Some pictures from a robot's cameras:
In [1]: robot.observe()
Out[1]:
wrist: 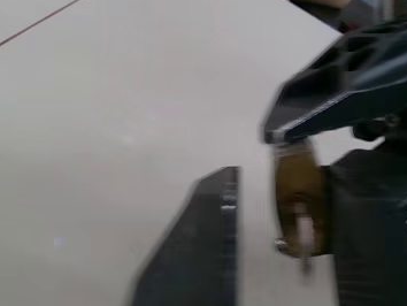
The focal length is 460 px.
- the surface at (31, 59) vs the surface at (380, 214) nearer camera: The surface at (380, 214).
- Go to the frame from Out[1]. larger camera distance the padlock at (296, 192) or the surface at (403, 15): The surface at (403, 15).
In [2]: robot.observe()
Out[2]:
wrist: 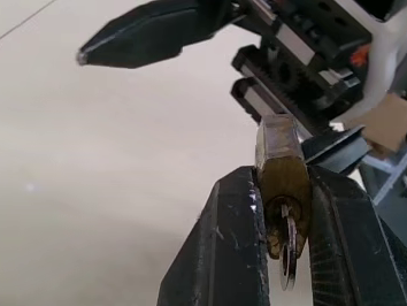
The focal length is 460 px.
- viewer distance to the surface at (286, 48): 18.5 centimetres.
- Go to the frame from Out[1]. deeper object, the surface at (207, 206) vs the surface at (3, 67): The surface at (3, 67).
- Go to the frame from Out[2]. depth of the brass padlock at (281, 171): 9.2 centimetres.
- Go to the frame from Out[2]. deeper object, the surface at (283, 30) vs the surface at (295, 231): The surface at (283, 30).
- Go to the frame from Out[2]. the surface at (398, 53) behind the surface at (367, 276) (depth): 12.8 centimetres.
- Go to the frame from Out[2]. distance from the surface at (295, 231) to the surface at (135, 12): 11.1 centimetres.
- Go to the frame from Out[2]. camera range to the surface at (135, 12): 16.7 centimetres.
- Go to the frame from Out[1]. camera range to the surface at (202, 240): 7.4 centimetres.
